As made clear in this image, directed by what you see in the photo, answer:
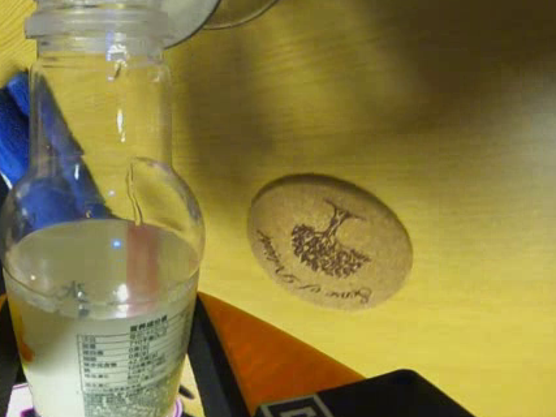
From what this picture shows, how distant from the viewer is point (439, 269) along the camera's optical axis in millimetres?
183

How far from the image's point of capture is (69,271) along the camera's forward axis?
0.09m

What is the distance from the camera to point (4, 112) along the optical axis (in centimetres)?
23.0

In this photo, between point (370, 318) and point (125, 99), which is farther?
point (370, 318)

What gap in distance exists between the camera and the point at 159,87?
0.10 meters

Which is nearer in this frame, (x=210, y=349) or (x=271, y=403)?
(x=271, y=403)

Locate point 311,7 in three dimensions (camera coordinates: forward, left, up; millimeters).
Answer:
(138, -18, 80)

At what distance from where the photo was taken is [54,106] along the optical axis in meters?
0.08

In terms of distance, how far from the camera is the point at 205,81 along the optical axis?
18.4 centimetres

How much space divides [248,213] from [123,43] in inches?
5.94

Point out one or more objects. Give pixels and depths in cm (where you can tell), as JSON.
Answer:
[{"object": "blue cloth", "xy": [4, 132], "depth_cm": 23.2}, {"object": "water bottle", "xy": [102, 228]}]

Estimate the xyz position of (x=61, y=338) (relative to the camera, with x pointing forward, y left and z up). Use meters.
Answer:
(0.097, 0.053, -0.042)

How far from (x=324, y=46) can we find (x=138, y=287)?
4.50 inches

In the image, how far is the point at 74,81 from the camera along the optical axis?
8.2 centimetres

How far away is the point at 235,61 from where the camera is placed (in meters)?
0.17

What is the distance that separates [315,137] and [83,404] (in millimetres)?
142

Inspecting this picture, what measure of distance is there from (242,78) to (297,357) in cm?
12.8

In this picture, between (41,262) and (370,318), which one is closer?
(41,262)
